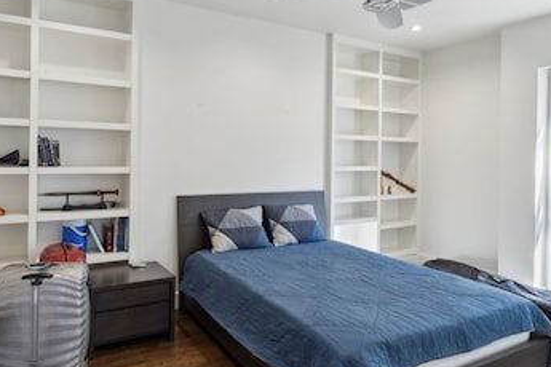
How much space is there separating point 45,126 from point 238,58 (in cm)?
188

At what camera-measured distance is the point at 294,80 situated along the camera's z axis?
14.3 feet

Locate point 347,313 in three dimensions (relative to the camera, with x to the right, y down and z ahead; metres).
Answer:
(0.38, 0.70, 2.30)

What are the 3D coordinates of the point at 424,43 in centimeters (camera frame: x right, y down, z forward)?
(175, -168, 495)

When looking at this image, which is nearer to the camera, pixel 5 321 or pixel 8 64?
pixel 5 321

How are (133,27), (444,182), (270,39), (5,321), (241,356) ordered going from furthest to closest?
1. (444,182)
2. (270,39)
3. (133,27)
4. (241,356)
5. (5,321)

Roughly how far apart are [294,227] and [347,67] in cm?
219

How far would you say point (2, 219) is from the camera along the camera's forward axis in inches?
110

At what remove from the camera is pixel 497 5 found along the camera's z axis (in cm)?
367

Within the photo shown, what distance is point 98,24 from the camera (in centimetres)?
335

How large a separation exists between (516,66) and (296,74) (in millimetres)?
2200

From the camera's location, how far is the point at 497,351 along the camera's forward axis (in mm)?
2420

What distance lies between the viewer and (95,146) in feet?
11.0

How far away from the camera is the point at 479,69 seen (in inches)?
187

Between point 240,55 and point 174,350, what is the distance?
2.70 m

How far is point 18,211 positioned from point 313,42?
328cm

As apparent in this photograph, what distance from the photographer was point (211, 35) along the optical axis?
3798 millimetres

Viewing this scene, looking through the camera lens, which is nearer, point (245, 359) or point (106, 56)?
point (245, 359)

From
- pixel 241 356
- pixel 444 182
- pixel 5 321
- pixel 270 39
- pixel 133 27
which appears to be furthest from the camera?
pixel 444 182

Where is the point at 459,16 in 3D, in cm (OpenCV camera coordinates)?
(173, -160, 395)

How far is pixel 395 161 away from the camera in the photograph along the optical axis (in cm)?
558

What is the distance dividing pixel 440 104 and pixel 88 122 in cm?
408

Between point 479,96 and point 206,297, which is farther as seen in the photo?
point 479,96
